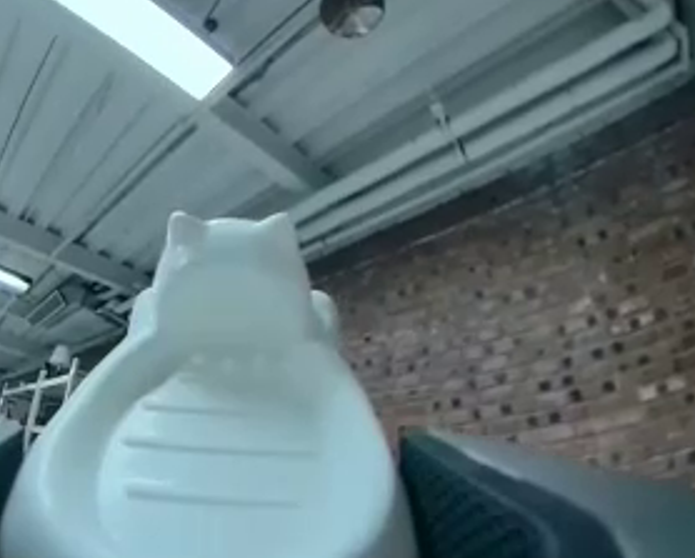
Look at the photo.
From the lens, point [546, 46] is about 1.53m away.
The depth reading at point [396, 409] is 1.65m.
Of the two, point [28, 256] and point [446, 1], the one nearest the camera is point [446, 1].
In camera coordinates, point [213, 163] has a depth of 1.90m.
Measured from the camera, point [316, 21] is 1.31m away.
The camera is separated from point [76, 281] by 2.81m.
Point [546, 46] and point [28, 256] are 3.77m apart.
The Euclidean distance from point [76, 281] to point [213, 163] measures 2.06m.
